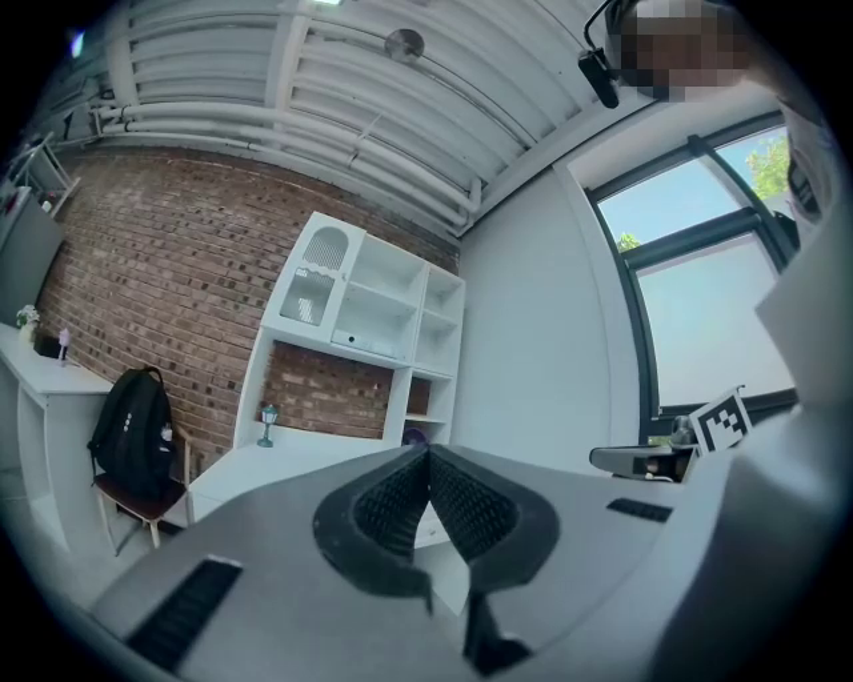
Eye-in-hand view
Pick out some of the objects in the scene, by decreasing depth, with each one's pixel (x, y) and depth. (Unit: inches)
- purple round object: [413, 436], 39.0 in
- white shelf cabinet: [341, 291], 35.4 in

